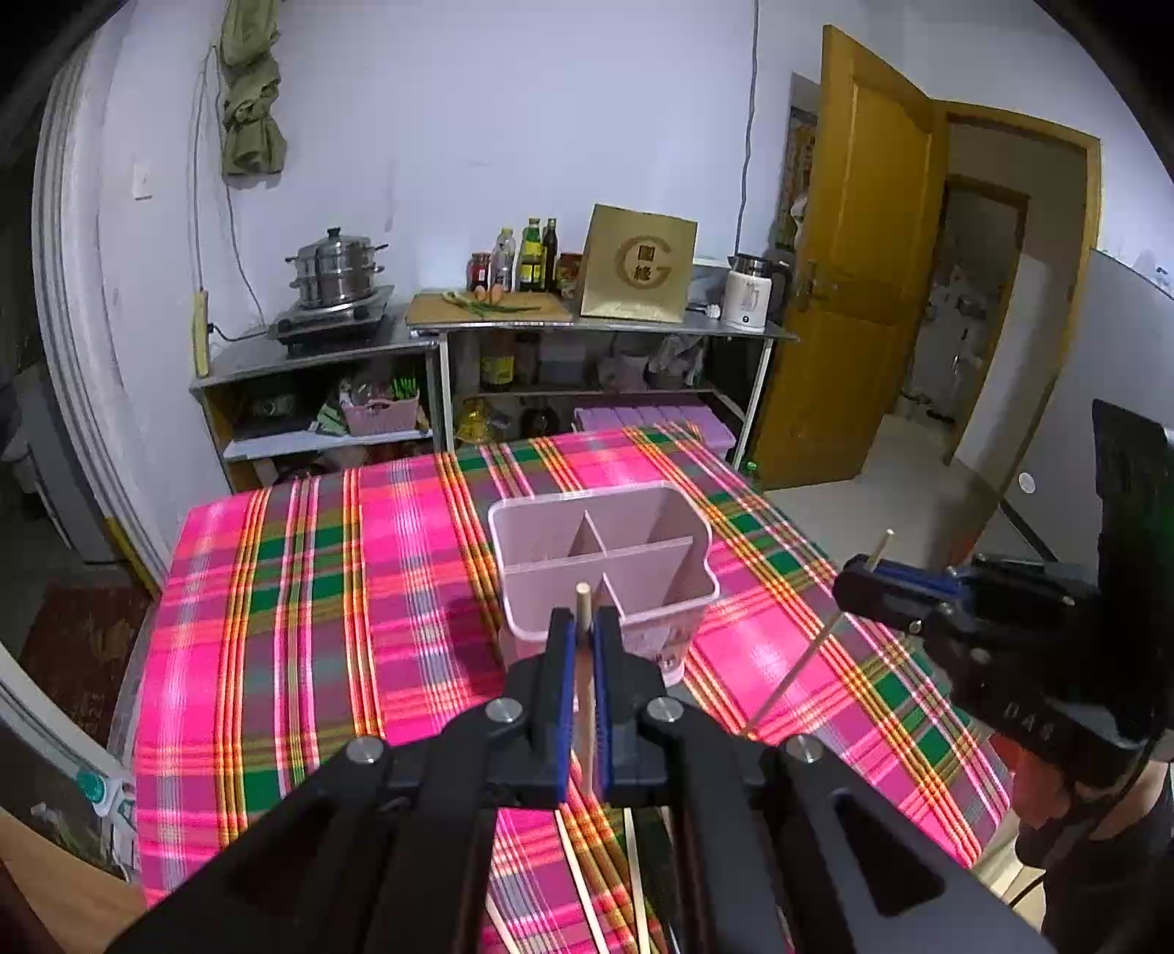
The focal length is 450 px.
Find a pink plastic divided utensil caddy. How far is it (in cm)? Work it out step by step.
Pixel: (654, 588)
Endpoints: (502, 597), (716, 579)
Span in the image = sqrt((716 - 502)^2 + (597 - 579)^2) = 215 px
Physical span: about 15.2 cm
Depth = focal length * physical span / span in the image = 450 * 15.2 / 215 = 31.8 cm
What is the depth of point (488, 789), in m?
0.07
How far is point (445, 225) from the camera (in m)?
1.24
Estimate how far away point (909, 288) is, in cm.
139.6
